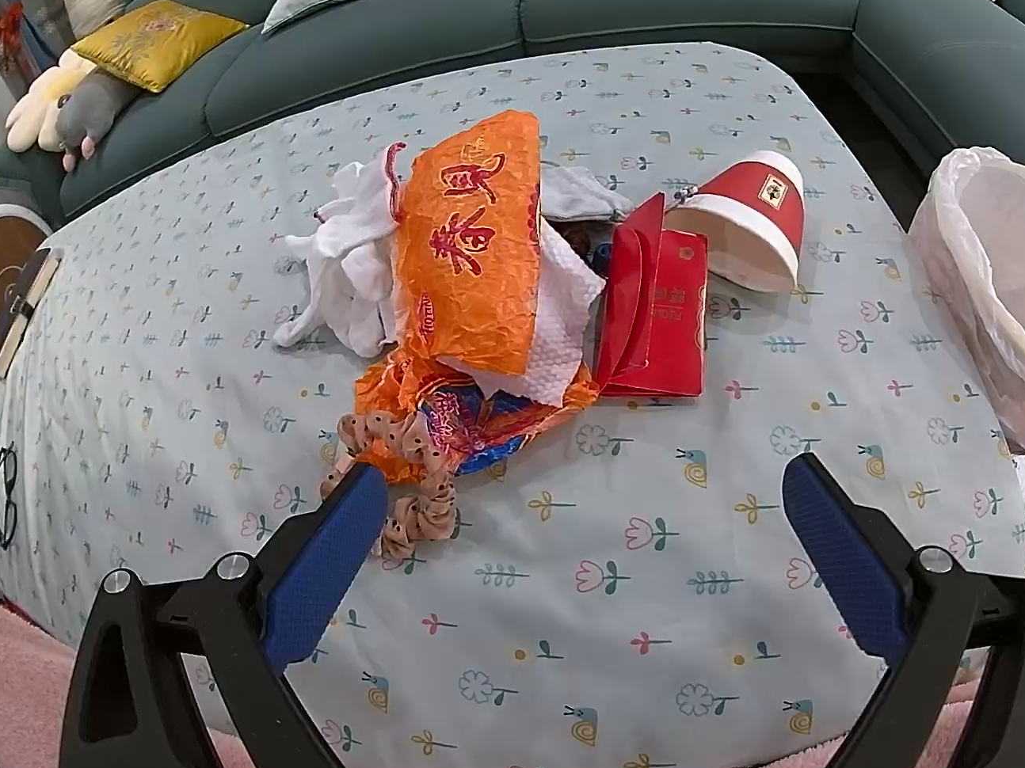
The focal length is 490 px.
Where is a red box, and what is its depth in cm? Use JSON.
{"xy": [652, 256], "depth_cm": 21.7}
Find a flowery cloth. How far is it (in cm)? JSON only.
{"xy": [626, 616], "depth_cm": 18.5}
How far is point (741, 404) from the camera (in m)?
0.237
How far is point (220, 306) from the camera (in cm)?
30.7
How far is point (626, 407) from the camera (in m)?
0.242
